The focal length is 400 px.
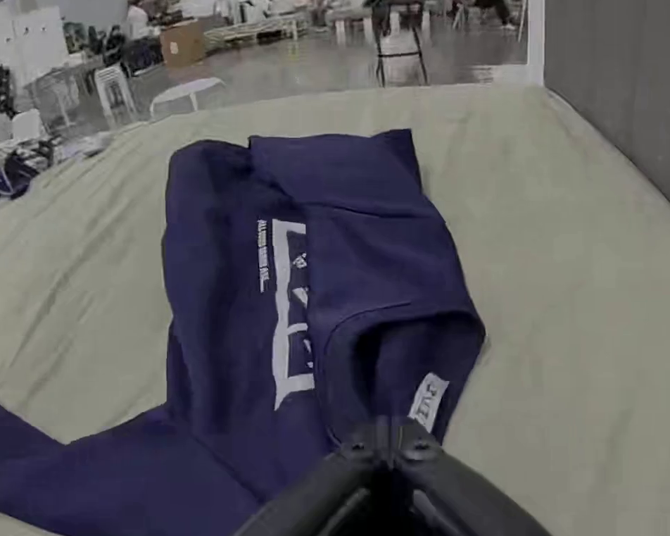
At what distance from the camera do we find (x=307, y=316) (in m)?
0.337

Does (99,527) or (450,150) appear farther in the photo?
(450,150)

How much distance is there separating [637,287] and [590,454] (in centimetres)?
18.7

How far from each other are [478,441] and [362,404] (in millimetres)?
81

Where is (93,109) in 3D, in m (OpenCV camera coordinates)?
(-3.548, -2.175, 4.851)

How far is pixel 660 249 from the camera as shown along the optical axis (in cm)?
33.4

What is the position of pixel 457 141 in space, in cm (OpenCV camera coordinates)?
(19.8, -20.6, 61.1)

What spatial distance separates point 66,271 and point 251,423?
40.1 centimetres

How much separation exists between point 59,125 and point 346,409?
6122mm

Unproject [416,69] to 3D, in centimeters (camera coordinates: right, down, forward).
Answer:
(61.0, -155.5, 283.4)

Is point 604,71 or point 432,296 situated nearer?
point 432,296

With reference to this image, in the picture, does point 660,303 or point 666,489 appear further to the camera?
point 660,303

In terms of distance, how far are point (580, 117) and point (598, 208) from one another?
36.4 cm

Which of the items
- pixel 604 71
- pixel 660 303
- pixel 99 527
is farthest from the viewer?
pixel 604 71

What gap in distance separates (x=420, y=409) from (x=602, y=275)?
22.8cm

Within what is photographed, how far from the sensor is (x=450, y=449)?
0.781 ft

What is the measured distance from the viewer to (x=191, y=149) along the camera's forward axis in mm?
506

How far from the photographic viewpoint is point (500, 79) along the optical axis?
8.875 feet

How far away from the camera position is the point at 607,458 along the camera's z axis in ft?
0.661

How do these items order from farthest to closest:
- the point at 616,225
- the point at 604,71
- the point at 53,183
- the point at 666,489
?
the point at 53,183
the point at 604,71
the point at 616,225
the point at 666,489

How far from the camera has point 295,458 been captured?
242 mm

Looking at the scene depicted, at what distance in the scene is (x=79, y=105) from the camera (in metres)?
5.503

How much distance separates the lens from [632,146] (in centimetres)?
47.9
